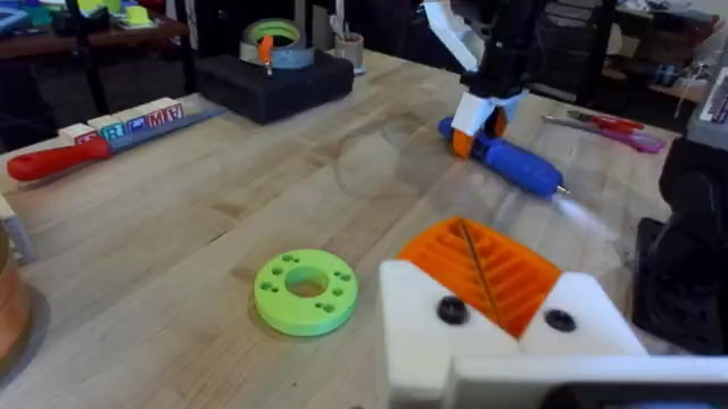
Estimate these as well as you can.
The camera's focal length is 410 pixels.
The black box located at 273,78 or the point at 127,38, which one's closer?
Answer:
The black box located at 273,78
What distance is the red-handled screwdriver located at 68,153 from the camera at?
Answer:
~48.3 centimetres
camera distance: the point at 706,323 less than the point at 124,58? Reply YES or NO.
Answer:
YES
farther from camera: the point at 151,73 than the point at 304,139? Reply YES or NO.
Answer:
YES
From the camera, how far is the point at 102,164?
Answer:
~51.6 centimetres
